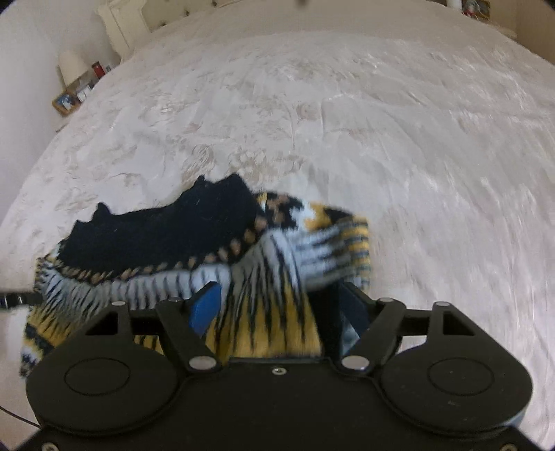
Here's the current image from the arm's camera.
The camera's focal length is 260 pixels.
What's the depth to the garment at (x=166, y=236)?
0.247 metres
Which is nearest the camera out of the spot at pixel (x=140, y=249) and the spot at pixel (x=223, y=56)?
The spot at pixel (x=140, y=249)
Distance from the garment at (x=166, y=236) to the pale patterned bedspread at (x=347, y=121)?
0.239 metres
Find the distance between the pale patterned bedspread at (x=347, y=121) and the camera.
0.280 metres
Who's closer to the camera, the spot at pixel (x=211, y=169) or the spot at pixel (x=221, y=15)?
The spot at pixel (x=211, y=169)
How far off is the spot at pixel (x=67, y=263) from whoever took this picture?
0.261 metres
How far is the spot at pixel (x=399, y=37) from me, looking through this camera?
0.447 metres
Let me know the depth of the spot at pixel (x=331, y=137).
0.269 metres
